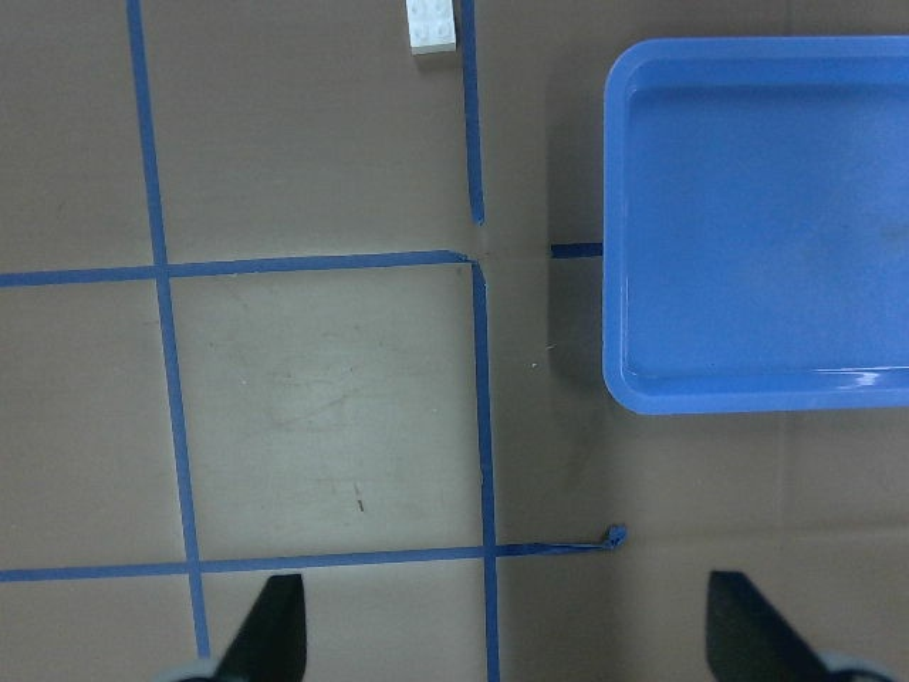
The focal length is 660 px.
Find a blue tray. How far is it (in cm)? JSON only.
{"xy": [756, 255], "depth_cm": 50.6}
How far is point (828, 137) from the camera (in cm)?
49.5
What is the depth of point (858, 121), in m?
0.494
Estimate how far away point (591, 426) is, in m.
0.524
